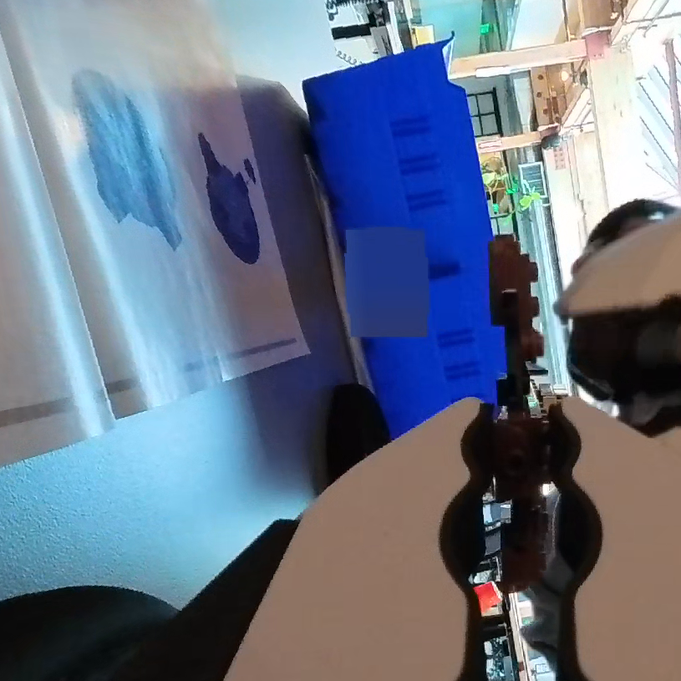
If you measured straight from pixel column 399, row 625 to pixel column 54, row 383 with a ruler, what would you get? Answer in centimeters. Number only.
8.5

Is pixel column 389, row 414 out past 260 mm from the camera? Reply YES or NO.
YES.

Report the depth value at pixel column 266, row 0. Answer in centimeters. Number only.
47.4

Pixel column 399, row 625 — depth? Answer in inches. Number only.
3.0

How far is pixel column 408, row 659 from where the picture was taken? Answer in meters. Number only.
0.071

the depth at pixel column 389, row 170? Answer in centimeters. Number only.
47.7

